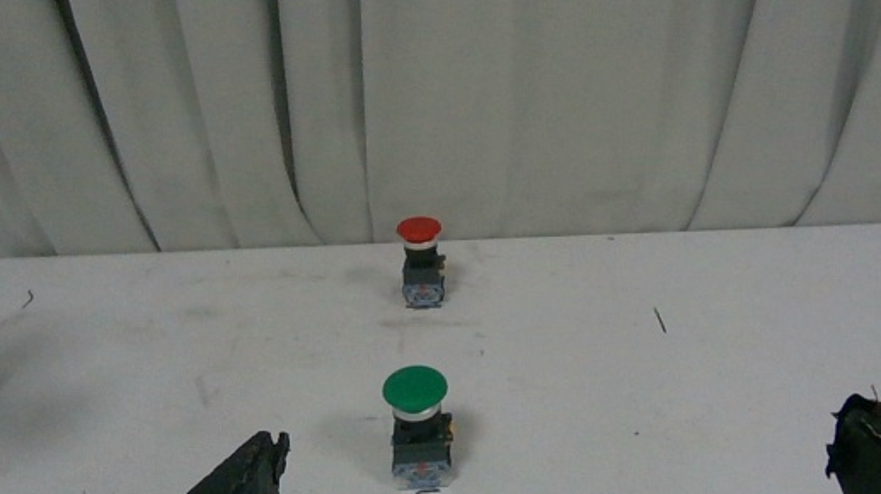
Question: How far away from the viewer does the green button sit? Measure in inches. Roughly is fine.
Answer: 16

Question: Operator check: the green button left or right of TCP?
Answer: left

